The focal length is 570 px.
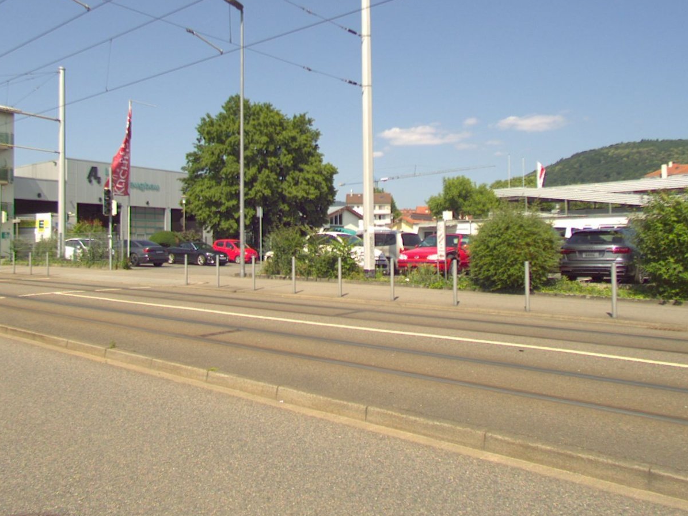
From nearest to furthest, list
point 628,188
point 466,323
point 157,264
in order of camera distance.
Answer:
point 466,323, point 157,264, point 628,188

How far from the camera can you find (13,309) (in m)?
11.1

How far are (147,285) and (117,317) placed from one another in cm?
850

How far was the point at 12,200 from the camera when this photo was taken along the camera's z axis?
147 ft

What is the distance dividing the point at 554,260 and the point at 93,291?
12.3m

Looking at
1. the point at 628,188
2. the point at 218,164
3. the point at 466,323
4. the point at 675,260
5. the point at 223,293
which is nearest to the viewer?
the point at 466,323

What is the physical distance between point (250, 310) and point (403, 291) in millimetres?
4899

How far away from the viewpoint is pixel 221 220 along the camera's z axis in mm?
40829

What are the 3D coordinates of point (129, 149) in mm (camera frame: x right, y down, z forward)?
(-9962, -4888, 25723)

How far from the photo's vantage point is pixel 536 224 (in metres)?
13.8

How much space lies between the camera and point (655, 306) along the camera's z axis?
468 inches

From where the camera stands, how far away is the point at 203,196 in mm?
39619

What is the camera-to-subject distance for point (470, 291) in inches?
579

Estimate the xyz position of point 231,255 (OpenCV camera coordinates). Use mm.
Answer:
(-7538, -155, 37979)

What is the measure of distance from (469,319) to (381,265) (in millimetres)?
7420

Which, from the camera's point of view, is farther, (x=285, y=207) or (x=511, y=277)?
(x=285, y=207)

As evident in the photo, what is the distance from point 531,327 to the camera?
9.13 metres

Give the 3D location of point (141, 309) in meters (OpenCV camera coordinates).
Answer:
(-4.01, 1.00, 11.18)

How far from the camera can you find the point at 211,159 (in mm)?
40586

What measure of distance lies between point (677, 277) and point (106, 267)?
2131 cm

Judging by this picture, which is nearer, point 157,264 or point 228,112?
point 157,264

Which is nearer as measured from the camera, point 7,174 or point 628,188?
point 7,174

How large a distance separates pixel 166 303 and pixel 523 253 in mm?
8120
